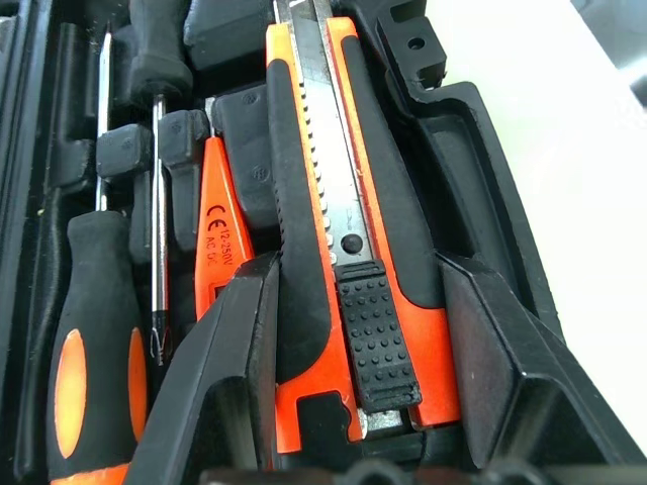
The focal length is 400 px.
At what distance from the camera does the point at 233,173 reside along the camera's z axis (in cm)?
11.8

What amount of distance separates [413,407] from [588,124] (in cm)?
10.7

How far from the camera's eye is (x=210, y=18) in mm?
142

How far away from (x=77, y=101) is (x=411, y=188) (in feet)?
0.428

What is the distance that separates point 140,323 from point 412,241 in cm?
8.3

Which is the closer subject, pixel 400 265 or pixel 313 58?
pixel 400 265

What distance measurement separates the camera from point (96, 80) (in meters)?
0.156

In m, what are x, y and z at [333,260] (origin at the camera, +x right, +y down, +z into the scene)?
(0.002, 0.004, 0.105)

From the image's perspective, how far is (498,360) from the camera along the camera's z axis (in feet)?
0.219

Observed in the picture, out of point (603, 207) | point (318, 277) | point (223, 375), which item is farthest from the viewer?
point (603, 207)

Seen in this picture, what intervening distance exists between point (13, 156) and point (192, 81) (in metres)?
0.066

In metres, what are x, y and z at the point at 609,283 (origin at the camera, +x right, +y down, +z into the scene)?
(0.079, 0.011, 0.110)

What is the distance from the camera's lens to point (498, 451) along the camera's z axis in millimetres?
68

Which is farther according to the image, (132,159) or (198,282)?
(132,159)

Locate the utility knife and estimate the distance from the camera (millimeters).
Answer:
(349, 252), 106 millimeters

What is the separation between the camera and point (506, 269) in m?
0.091

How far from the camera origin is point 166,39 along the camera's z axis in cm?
14.3

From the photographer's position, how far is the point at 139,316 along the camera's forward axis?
119mm
